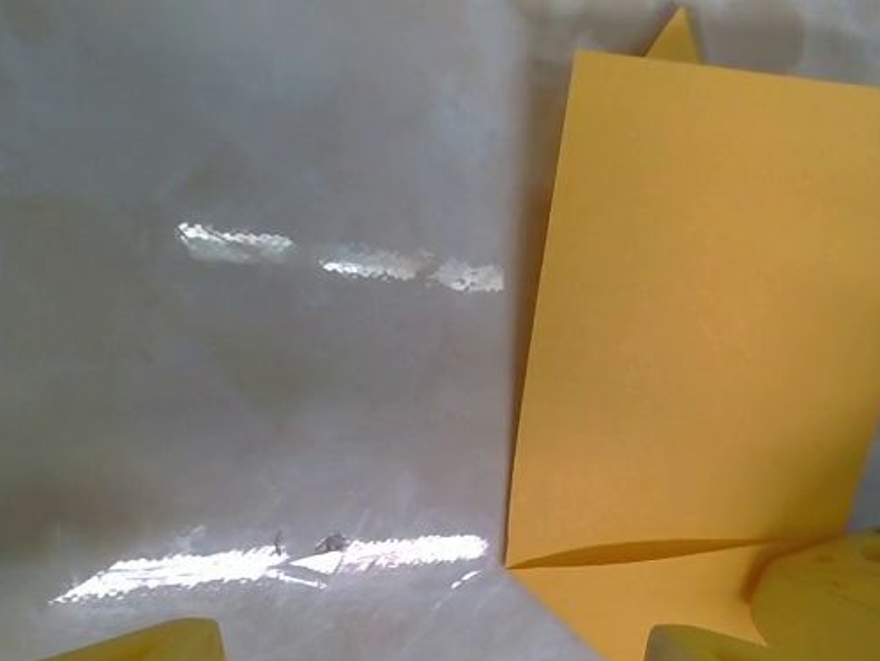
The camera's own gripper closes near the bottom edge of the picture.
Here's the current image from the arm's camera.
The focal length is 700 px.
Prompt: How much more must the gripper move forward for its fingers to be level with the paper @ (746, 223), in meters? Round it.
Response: 0.07

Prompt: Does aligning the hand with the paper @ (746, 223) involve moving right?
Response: Yes

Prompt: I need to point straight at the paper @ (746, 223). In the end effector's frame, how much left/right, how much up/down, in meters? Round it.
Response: right 0.06 and up 0.04

